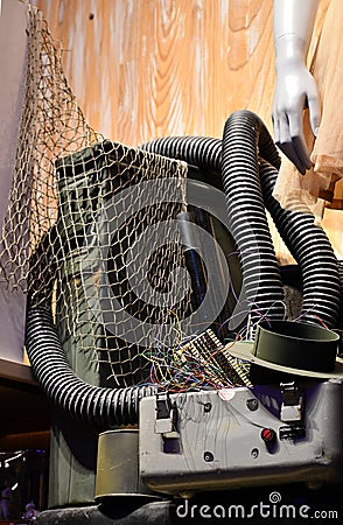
**Say how far the mannequin hand near 292,111 is from pixel 56,77.
1: 0.63 metres
2: 1.36 metres
3: 2.92 metres**
1

**Roughly how far is pixel 196,39 from the metal latch near 291,403 in the actual scene?
1: 0.93 metres
2: 4.35 metres
3: 2.60 metres
4: 1.56 metres**
4

**Give the 3D distance separating pixel 214,250 and pixel 340,201.
1: 0.30 metres
2: 0.20 metres
3: 0.13 metres**
1

**From this vantage point, how far off is the mannequin hand?
1: 2.41 metres
2: 1.32 metres
3: 4.40 metres**
1

**How far is the metal latch near 291,403 from where the picture was taken?
1: 2.09 metres
2: 3.80 metres**
1

**Pixel 340,201 or pixel 196,39, which one's closer?
1: pixel 196,39
2: pixel 340,201**
2

